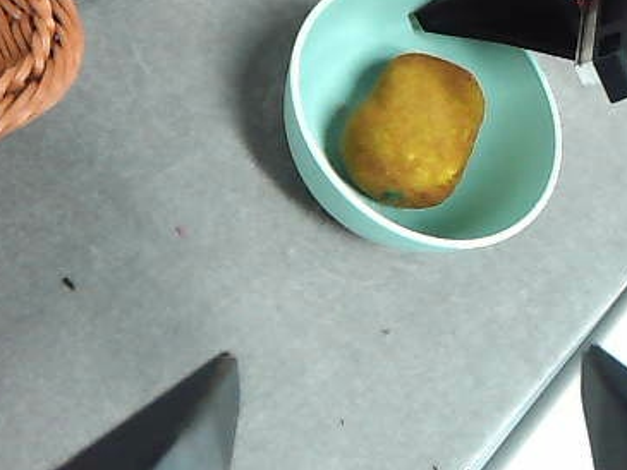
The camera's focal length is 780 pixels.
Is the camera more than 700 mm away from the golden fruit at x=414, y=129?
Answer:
no
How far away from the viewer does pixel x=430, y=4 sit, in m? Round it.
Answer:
0.33 m, roughly.
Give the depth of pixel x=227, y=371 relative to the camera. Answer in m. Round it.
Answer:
Pixel x=227, y=371 sits about 0.12 m away.
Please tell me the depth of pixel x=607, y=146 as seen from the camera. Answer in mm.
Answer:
Looks like 401 mm.
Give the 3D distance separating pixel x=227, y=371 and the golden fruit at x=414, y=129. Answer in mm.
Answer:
204 mm
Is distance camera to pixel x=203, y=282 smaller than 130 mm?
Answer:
no
